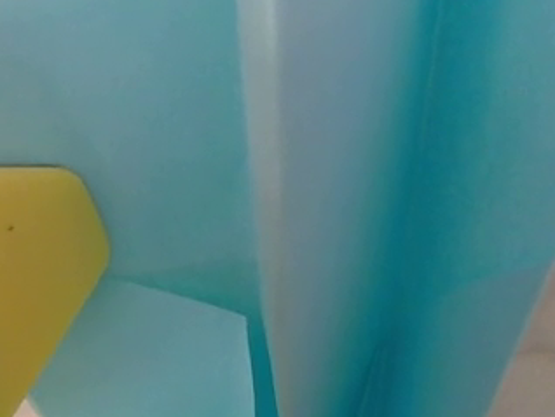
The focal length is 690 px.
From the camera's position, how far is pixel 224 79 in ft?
0.382

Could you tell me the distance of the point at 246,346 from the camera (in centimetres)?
11.5

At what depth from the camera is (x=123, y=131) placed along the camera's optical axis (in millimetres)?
125

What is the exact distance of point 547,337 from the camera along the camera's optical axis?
106mm

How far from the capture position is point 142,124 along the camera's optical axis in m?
0.123

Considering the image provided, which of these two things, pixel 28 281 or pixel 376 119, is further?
pixel 376 119

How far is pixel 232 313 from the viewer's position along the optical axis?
0.114 metres

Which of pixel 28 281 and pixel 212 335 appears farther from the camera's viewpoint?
pixel 212 335

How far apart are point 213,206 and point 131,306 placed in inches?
0.88

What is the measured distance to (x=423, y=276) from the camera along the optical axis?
0.368 ft

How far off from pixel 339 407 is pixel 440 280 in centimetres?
2.7

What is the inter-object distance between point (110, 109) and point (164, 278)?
0.111 feet

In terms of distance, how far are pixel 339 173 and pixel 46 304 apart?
49 millimetres

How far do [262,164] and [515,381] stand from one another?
0.054 meters

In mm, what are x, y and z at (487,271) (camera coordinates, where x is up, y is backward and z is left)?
(-10, -109, -34)

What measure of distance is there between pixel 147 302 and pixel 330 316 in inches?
1.24

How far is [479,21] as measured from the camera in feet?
0.352

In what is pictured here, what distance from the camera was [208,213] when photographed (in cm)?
11.5

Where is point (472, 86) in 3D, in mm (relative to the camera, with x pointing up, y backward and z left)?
(19, -108, -30)

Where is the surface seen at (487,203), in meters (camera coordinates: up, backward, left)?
(0.001, -0.108, -0.033)
